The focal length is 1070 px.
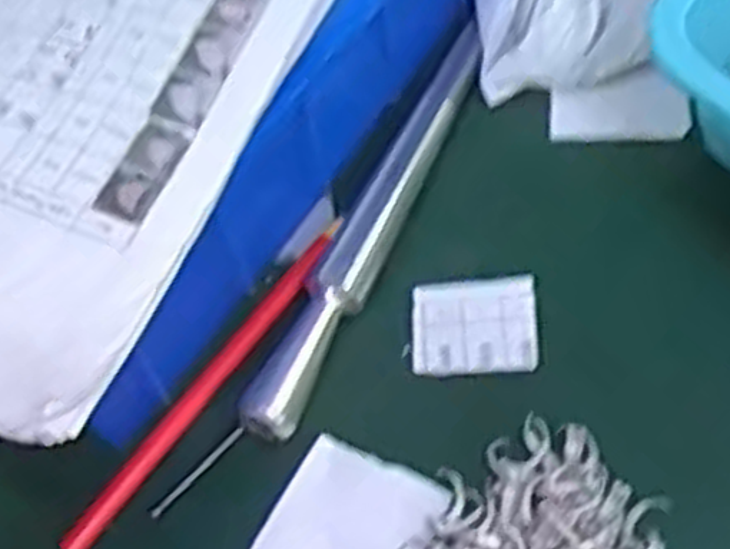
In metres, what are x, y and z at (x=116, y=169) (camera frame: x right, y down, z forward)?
(-0.084, -0.035, 0.358)

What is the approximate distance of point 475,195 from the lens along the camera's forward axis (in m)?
0.450

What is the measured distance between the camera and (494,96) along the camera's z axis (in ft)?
1.510

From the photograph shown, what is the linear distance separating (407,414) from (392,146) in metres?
0.113

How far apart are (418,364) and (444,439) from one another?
0.031m

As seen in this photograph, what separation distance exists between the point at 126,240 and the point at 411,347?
0.405 ft

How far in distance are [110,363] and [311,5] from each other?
0.449 feet

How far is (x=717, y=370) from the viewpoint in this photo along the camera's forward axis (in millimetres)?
402

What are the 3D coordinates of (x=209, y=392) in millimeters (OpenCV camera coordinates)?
(-60, 45, 408)

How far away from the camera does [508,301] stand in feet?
1.363

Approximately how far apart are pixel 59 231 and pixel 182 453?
0.098 meters

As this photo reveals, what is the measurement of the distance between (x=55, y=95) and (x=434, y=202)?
15.8 cm

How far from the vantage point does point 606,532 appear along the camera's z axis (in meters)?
0.362

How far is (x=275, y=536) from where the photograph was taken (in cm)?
37.7

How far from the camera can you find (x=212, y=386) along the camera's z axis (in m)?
0.408

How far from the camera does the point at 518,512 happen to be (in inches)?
14.51

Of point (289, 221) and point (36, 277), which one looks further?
point (289, 221)

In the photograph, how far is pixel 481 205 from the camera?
1.466 ft

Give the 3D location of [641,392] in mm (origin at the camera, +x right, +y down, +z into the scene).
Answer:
(100, 43, 398)
